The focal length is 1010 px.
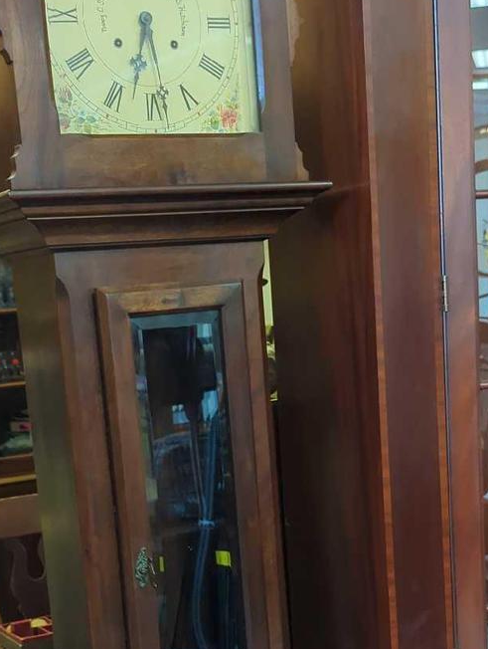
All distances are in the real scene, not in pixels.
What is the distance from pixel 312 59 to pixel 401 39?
16 cm

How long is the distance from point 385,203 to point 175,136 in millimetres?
332

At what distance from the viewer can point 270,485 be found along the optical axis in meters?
1.56

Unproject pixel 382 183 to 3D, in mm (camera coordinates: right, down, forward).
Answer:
(207, -205, 1568)

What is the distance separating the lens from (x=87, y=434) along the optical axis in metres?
1.43

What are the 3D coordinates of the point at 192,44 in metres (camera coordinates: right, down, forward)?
(-0.07, -0.38, 1.50)

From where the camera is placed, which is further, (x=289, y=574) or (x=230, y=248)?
(x=289, y=574)

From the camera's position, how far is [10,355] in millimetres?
4115

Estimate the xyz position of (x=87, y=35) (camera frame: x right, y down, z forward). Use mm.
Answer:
(-208, -377, 1420)

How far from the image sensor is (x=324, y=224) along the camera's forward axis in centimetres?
166

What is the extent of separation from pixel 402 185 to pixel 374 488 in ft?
1.52

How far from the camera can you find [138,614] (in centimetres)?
144

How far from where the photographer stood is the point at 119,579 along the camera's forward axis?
56.6 inches

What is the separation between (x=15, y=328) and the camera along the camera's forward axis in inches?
163

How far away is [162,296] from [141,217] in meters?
0.11

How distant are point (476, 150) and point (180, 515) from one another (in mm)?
742

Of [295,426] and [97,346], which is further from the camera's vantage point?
[295,426]

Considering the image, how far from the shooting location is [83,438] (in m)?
1.43

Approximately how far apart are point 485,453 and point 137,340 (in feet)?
2.05

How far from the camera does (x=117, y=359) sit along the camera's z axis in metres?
1.44
